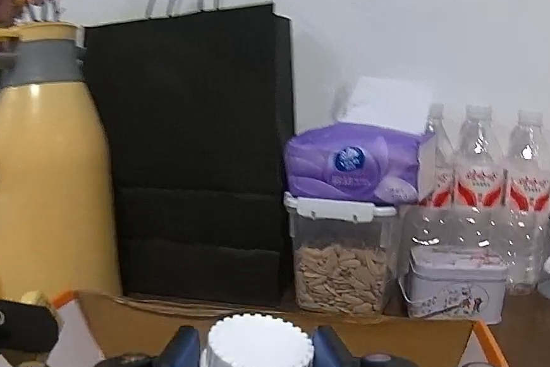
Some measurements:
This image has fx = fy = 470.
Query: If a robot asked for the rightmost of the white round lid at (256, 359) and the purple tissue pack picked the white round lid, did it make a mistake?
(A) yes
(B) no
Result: A
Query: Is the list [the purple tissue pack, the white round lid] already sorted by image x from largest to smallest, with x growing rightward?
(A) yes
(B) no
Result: A
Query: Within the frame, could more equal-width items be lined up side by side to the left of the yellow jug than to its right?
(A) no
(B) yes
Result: A
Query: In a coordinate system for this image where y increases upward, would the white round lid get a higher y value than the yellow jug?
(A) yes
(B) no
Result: B
